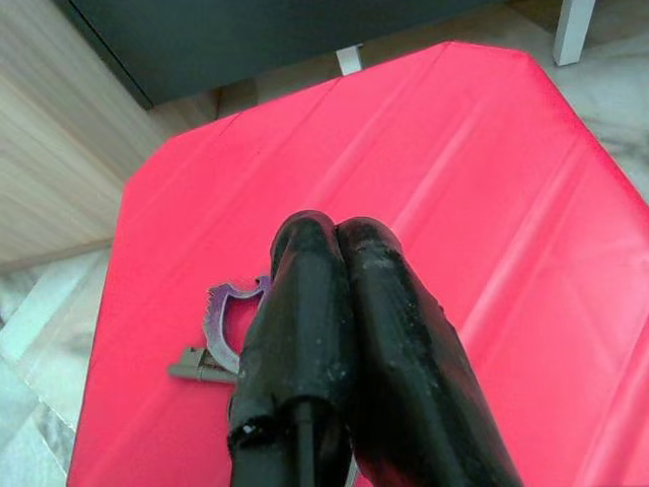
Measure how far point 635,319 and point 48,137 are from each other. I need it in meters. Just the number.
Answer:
0.673
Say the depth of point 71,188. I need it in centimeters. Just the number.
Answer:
66.6
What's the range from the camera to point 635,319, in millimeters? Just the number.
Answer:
136
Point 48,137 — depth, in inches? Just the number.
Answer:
22.6
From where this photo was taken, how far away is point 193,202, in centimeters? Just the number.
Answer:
23.4
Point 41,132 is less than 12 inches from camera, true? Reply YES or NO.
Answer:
NO
